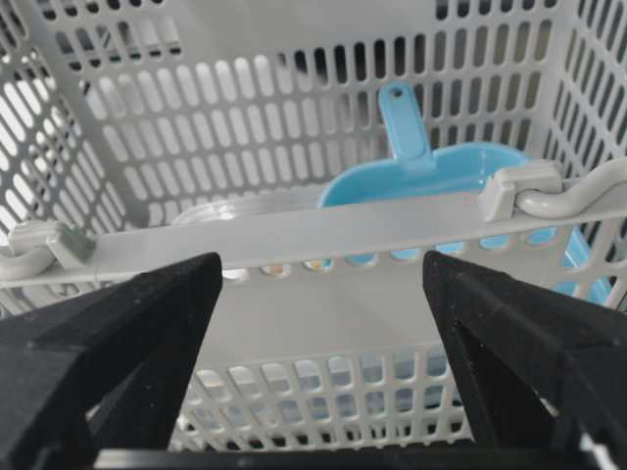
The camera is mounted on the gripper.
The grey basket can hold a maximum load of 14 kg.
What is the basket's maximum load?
14 kg

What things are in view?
A grey plastic basket with a light-blue scoop-like item and a clear plastic item inside, and two black gripper fingers.

dist the light-blue dustpan at [441, 176] to pixel [356, 332]?
Around 172 millimetres.

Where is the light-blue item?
The light-blue item is in the grey plastic basket.

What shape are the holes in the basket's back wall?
Elongated, rounded slots

